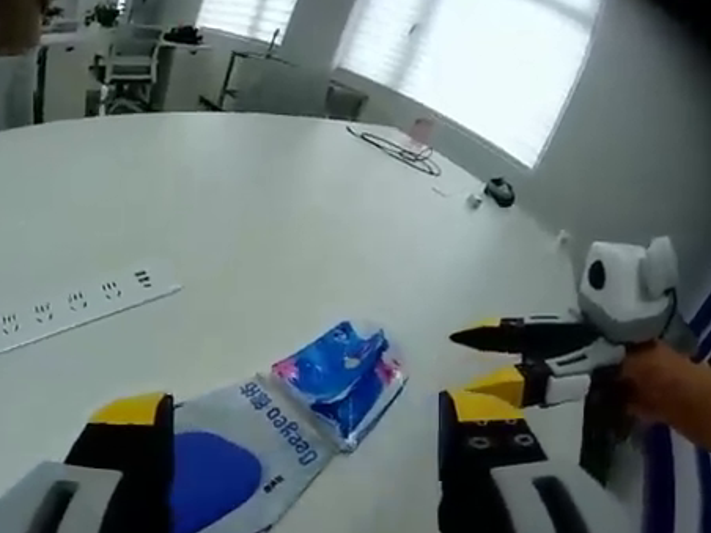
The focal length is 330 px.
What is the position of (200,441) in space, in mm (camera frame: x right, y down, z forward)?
(-114, 138, 211)

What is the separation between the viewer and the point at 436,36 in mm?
1864

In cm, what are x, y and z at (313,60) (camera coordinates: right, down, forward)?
(-29.5, -171.3, 236.5)

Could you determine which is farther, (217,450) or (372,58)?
(372,58)

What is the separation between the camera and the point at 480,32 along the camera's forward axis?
1.698 metres

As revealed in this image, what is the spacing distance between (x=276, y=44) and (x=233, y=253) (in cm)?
295.3

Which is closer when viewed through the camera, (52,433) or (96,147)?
(52,433)

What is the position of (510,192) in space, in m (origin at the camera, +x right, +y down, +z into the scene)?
(0.697, -0.314, 1.334)

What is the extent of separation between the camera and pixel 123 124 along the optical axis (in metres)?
0.579

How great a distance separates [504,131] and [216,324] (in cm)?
212.7

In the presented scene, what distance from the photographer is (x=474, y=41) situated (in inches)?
68.86

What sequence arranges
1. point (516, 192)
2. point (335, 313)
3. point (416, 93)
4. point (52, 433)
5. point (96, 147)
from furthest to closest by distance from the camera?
point (416, 93) → point (516, 192) → point (96, 147) → point (335, 313) → point (52, 433)

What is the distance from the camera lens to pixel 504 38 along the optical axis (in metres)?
1.634

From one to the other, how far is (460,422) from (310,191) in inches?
24.48

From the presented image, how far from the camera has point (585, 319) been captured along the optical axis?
23.8 cm

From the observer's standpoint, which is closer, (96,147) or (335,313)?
(335,313)

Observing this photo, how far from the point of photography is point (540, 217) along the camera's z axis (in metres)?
1.892

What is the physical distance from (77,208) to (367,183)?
26.22 inches

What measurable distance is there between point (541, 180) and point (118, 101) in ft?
11.664

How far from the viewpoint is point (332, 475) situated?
0.250 meters

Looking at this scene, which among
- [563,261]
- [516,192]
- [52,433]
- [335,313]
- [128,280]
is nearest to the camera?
[52,433]

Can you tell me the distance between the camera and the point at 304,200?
0.620 metres

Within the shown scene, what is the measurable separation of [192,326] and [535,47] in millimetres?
2340
